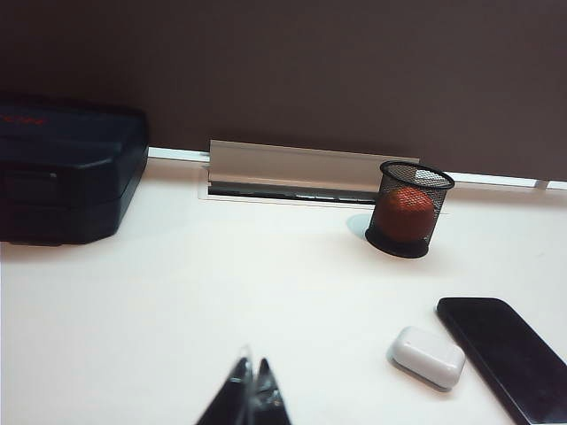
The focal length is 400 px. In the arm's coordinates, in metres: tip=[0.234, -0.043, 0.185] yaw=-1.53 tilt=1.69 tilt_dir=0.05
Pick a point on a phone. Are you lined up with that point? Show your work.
Phone: at (516, 363)
Going straight down, the gripper lands: below the image
Gap right in the image ≈ 0.215 m
Gap up in the image ≈ 0.196 m
Image right, in the arm's axes = (cos(yaw), sin(yaw)) = (cos(-1.53), sin(-1.53)) = (0.041, -0.999)
Image up, in the arm's axes = (-sin(yaw), cos(yaw)) = (0.999, 0.041)
Move = gap right · image right + gap up · image up = 0.215 · (0.041, -0.999) + 0.196 · (0.999, 0.041) = (0.205, -0.207) m
Goal = tip + move = (0.234, -0.043) + (0.205, -0.207) = (0.439, -0.250) m
Distance to move = √(0.205² + (-0.207)²) = 0.291 m
Lined up (within 0.02 m)? 0.291 ≥ 0.02, so no
